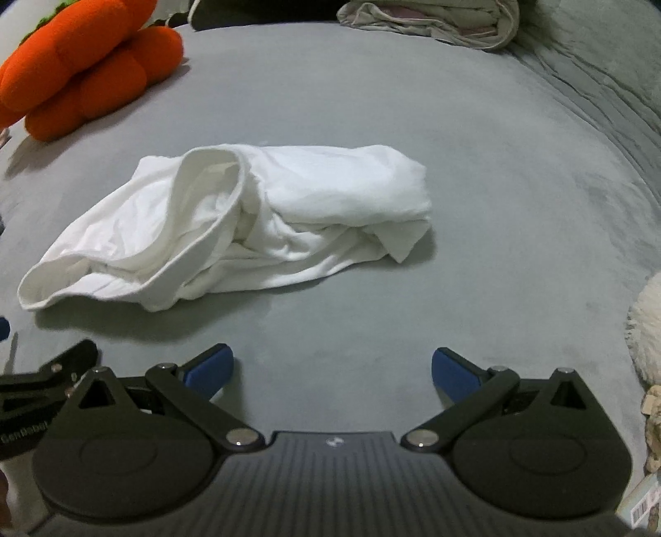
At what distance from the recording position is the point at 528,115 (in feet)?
1.089

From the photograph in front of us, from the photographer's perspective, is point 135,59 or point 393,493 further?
point 135,59

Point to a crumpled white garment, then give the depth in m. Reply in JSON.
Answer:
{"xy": [231, 223], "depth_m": 0.138}

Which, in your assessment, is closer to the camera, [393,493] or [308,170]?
[393,493]

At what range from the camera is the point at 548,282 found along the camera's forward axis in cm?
16.7

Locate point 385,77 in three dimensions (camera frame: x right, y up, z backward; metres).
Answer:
(0.070, 0.274, -0.352)

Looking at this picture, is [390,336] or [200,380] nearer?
[200,380]

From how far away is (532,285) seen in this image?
16.6cm

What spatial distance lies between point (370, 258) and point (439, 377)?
0.077 metres

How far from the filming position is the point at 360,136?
0.249 meters

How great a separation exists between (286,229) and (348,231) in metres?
0.033

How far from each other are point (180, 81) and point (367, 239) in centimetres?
42.9

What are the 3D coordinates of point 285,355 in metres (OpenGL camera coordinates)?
(-0.023, -0.037, -0.139)

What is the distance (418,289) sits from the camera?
0.162 m

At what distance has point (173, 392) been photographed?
7.1 cm

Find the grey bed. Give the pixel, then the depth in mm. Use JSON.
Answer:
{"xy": [495, 157], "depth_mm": 248}

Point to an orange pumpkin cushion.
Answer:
(78, 65)

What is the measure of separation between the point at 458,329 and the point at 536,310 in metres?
0.059

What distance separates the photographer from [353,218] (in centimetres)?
14.8

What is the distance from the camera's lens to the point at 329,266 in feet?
0.538
